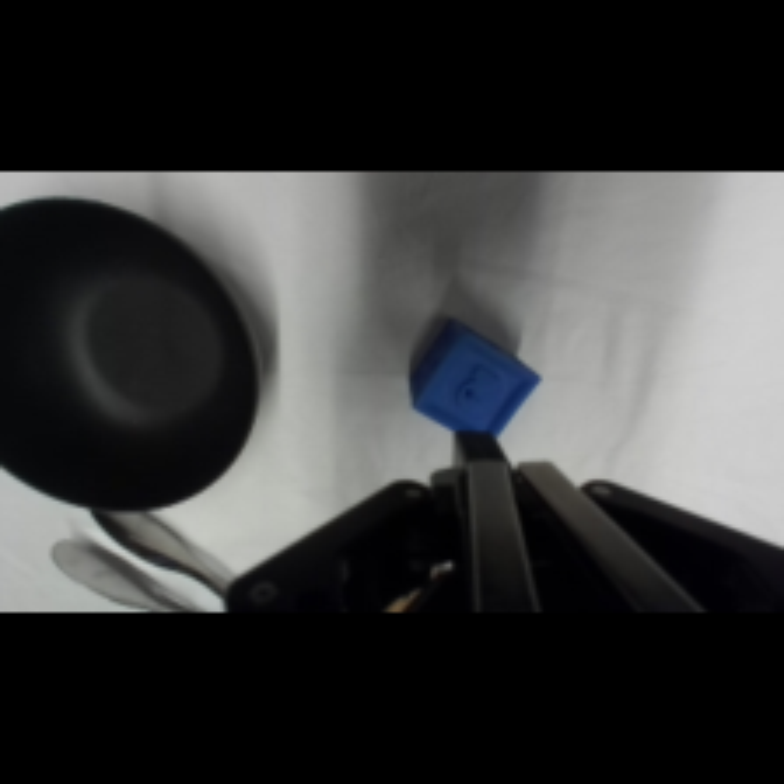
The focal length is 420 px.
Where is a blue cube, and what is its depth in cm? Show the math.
Pixel: (474, 383)
Edge pixels: (441, 422), (493, 343)
Apparent span = sqrt((493 - 441)^2 + (422 - 343)^2) = 95 px
Real span: about 5.6 cm
Depth = focal length * real span / apparent span = 420 * 5.6 / 95 = 24.8 cm
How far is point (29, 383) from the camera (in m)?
0.273
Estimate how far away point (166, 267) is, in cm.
27.0
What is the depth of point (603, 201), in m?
0.264
